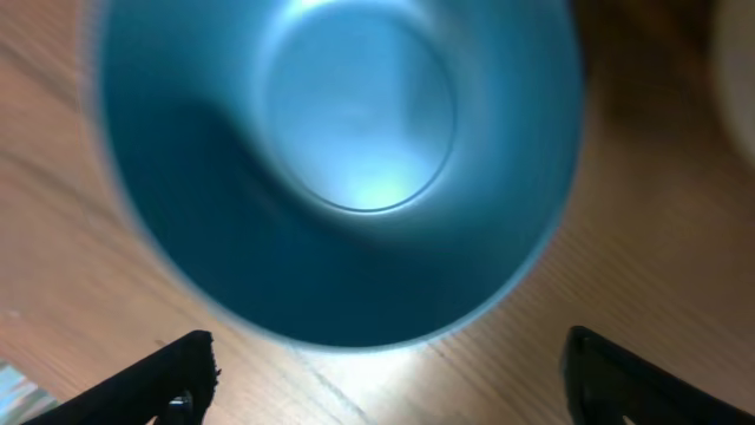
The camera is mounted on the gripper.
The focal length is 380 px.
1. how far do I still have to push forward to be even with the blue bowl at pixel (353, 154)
around 11.3 centimetres
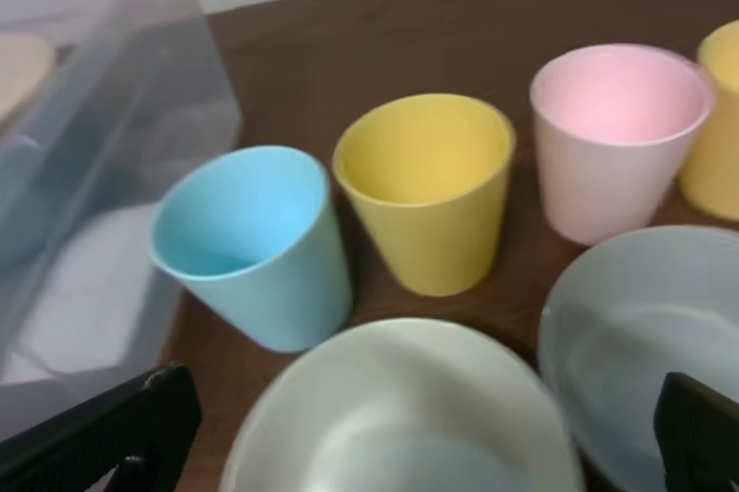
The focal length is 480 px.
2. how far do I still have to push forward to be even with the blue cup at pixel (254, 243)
around 15.4 centimetres
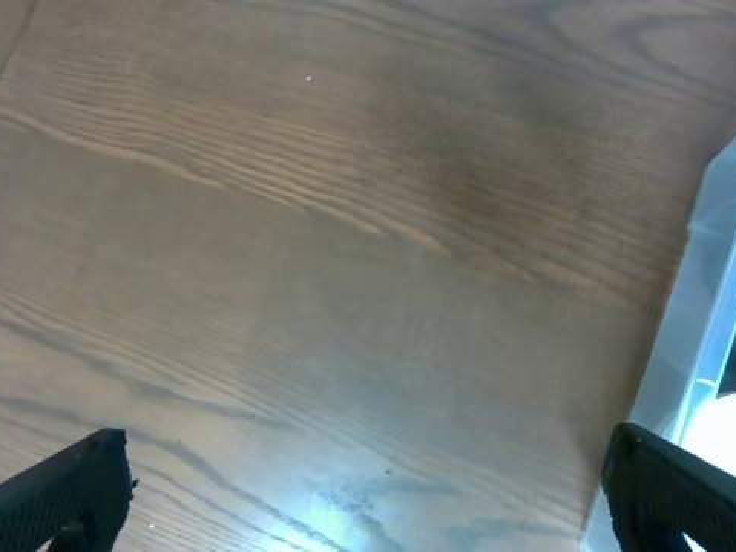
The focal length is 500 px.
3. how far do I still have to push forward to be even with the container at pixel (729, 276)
around 17.0 centimetres
